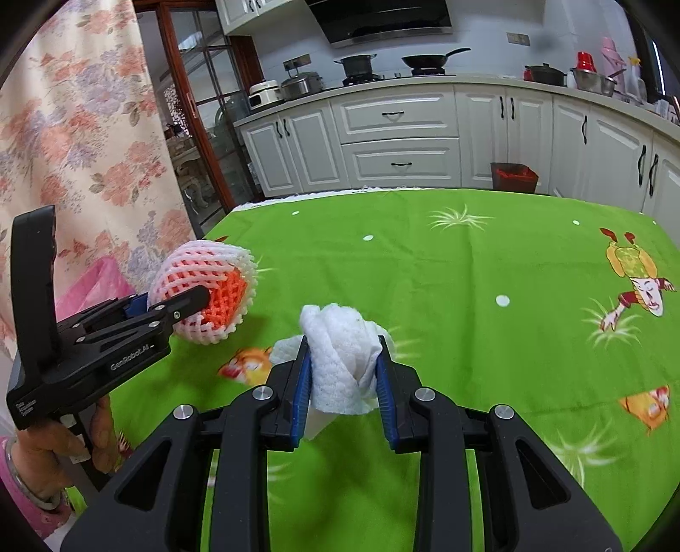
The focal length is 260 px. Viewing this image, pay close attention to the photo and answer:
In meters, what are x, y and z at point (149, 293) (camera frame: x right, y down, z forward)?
(-0.151, 0.010, 0.166)

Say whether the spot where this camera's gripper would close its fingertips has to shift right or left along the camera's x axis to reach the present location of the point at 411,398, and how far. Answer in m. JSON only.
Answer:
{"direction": "right", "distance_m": 0.020}

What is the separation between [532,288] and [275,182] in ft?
6.562

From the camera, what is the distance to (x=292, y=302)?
0.784ft

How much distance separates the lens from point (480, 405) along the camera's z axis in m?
0.129

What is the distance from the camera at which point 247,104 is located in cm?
184.4

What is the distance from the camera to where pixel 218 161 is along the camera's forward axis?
176.8 centimetres

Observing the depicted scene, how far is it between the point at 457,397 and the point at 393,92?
154.3 cm

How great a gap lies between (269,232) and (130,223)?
1.520 ft

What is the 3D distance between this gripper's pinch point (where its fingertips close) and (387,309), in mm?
85

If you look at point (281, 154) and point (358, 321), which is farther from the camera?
point (281, 154)

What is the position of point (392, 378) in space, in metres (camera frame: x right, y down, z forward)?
(0.018, 0.034, 0.086)

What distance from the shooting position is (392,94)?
1178mm

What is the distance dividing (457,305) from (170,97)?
7.075 feet

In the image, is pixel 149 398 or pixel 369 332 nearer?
pixel 369 332

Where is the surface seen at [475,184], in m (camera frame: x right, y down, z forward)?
(0.811, -0.585, 1.362)

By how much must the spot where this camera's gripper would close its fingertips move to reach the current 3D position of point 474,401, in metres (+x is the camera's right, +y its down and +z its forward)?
(0.080, 0.037, 0.003)

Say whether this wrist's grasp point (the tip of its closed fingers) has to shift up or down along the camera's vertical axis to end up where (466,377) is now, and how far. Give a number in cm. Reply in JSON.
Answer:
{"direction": "down", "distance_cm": 2.5}

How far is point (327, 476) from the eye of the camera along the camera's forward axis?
0.396 ft

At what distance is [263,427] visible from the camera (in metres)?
0.064

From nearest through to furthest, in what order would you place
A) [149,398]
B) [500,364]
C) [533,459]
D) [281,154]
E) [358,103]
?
[533,459] < [500,364] < [149,398] < [358,103] < [281,154]

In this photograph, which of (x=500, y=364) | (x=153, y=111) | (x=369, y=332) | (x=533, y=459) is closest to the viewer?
(x=533, y=459)

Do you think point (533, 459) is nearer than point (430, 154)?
Yes

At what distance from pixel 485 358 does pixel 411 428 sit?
11.6 centimetres

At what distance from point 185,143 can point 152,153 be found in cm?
137.9

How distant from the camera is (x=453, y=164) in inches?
52.82

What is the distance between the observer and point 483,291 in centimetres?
19.2
